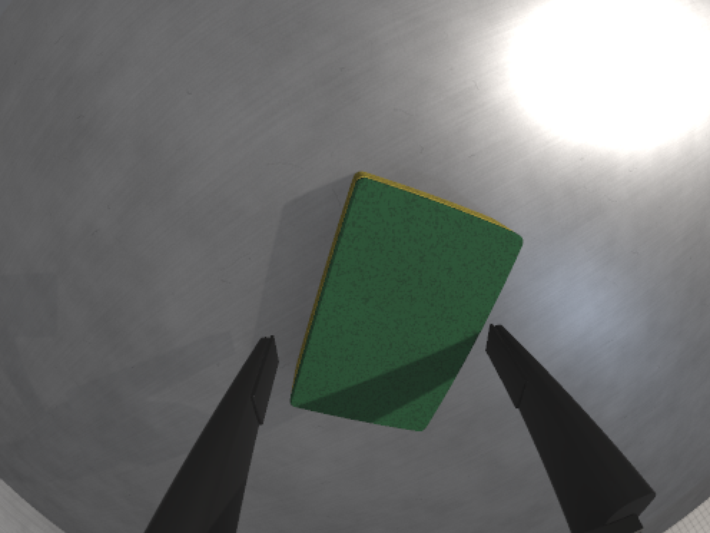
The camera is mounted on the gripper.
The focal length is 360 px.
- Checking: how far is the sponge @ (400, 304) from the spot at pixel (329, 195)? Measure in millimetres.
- 55 millimetres
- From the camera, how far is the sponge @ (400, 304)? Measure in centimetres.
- 13.9 centimetres
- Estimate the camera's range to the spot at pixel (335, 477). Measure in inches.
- 8.7 inches
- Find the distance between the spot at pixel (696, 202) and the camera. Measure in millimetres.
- 154 millimetres
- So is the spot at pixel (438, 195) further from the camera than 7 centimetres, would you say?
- Yes
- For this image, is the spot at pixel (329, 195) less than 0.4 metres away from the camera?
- Yes
